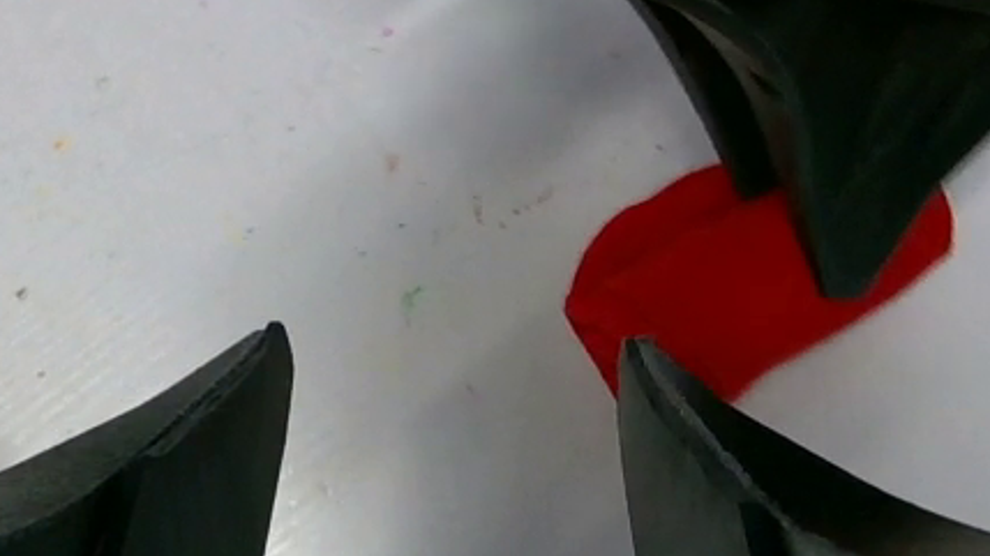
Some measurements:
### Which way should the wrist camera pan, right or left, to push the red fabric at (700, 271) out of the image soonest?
left

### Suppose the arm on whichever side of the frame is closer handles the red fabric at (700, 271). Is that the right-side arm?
yes

